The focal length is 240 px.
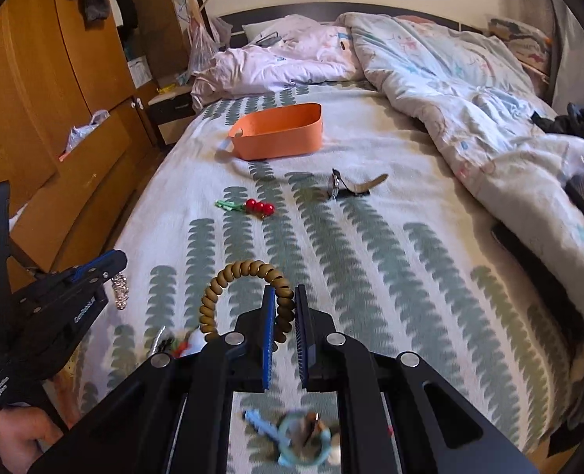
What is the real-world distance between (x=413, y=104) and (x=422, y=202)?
0.325 metres

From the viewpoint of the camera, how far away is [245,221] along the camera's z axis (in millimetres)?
386

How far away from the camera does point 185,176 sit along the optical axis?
478 millimetres

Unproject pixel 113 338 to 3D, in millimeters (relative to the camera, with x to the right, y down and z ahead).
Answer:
(-253, 148, 254)

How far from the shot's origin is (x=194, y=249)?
35.2 cm

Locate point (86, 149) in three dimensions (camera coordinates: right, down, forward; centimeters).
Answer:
(-85.5, -36.3, 68.3)

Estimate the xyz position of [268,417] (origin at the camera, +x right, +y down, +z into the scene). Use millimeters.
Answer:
(-22, 184, 195)

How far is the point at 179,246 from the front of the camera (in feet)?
1.168

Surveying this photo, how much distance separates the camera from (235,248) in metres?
0.344

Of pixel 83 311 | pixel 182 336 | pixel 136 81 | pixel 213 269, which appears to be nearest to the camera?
pixel 83 311

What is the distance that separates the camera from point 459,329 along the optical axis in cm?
21.1

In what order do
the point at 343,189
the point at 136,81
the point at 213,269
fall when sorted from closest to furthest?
1. the point at 213,269
2. the point at 343,189
3. the point at 136,81

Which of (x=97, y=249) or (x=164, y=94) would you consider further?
(x=164, y=94)

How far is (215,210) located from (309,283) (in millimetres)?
219

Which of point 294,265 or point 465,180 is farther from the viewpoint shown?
point 465,180

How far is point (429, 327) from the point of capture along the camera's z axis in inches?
8.67

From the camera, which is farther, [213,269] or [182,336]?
[213,269]

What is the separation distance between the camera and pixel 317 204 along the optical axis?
37.6 centimetres

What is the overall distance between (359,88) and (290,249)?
2.359ft

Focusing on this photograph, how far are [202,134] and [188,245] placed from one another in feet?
1.357

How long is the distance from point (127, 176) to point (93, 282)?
1.243m

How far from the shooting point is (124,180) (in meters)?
1.018

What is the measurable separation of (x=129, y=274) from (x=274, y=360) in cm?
26.8
